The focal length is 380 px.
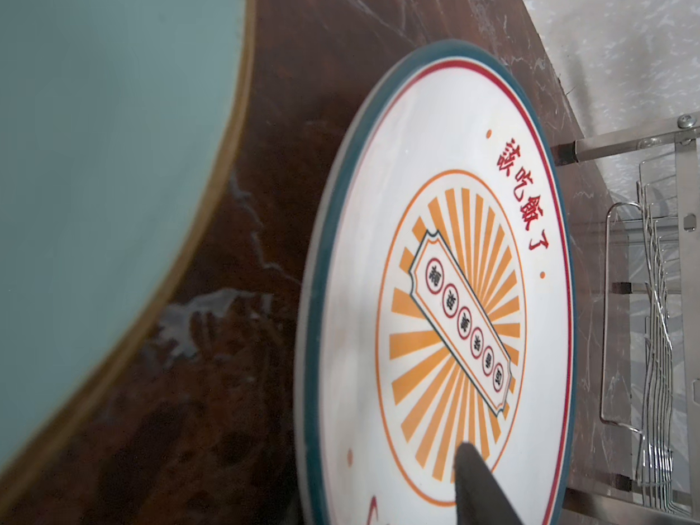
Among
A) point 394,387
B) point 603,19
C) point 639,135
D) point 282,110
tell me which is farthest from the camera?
point 603,19

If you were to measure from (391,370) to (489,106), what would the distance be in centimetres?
10.8

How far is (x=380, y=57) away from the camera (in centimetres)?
12.8

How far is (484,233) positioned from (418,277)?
2.26 inches

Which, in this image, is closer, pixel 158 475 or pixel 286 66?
pixel 158 475

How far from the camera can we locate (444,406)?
140mm

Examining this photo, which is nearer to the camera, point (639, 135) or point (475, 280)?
point (475, 280)

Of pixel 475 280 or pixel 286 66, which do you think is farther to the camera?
pixel 475 280

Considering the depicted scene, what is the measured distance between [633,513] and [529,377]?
0.270 ft

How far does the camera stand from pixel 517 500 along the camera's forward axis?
16.7 centimetres

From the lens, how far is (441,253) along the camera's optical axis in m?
0.141

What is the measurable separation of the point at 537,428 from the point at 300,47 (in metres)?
0.195

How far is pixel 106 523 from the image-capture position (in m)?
0.072

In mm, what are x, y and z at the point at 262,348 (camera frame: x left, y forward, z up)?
(20, 93, -19)

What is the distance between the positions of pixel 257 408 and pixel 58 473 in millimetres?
35

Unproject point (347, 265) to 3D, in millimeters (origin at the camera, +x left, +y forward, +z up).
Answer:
(0, 99, -1)

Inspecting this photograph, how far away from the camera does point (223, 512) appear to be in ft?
0.282

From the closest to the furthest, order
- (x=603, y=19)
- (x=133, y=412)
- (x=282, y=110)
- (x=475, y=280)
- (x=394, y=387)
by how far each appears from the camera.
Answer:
(x=133, y=412), (x=282, y=110), (x=394, y=387), (x=475, y=280), (x=603, y=19)

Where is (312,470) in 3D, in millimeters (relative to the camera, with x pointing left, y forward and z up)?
(7, 73, -37)

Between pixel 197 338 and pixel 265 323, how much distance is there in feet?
0.052

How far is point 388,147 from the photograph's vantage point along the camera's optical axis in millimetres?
106

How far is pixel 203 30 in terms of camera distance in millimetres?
62

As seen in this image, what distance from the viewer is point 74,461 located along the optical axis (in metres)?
0.069
